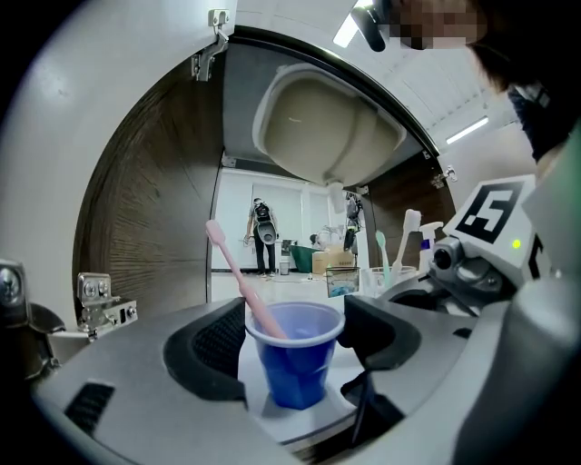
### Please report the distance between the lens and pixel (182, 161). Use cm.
around 15.8 centimetres

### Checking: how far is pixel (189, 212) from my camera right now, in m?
around 0.220 metres

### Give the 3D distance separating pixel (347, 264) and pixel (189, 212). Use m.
around 2.997 metres

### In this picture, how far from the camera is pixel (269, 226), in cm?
around 251.2 centimetres

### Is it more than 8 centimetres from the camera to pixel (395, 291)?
yes

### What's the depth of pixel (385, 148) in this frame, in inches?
around 14.0 inches

